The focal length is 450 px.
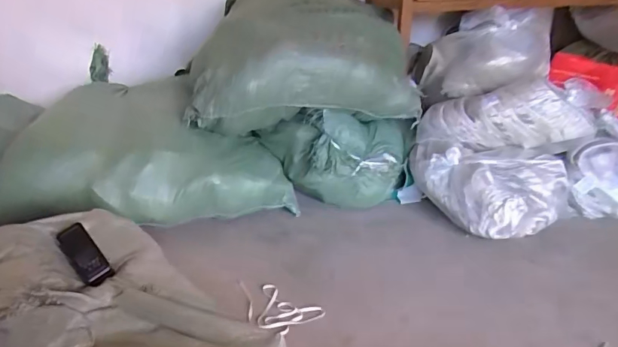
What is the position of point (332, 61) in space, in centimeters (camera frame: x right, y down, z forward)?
(6.6, -33.5, 137.6)

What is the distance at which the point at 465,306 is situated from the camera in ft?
3.49

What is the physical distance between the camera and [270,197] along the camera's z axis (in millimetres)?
1421

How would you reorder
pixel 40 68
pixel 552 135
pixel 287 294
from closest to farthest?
pixel 287 294, pixel 552 135, pixel 40 68

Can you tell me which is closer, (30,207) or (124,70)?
(30,207)

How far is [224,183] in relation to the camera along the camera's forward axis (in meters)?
1.33

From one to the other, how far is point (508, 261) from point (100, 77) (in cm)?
186.5

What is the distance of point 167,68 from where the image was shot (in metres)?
2.07

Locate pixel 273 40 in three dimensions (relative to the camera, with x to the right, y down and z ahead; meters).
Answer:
(-0.117, -0.428, 1.463)

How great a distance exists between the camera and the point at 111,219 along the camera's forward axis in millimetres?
917

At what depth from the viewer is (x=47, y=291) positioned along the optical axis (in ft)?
2.32

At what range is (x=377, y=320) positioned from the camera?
1034 mm

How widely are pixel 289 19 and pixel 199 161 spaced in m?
0.61

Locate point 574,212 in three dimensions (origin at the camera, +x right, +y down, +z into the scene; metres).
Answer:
(0.816, 0.123, 1.493)

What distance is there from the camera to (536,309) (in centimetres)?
106.1

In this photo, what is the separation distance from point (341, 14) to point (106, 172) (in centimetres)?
89.3

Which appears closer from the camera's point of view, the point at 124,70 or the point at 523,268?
the point at 523,268

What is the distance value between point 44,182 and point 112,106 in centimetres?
54.3

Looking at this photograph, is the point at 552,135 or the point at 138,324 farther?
the point at 552,135

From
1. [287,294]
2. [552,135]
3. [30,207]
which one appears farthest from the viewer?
[552,135]

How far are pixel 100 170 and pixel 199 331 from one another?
724mm

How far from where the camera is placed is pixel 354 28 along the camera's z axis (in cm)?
152.6

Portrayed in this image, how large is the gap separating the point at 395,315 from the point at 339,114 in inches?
28.60
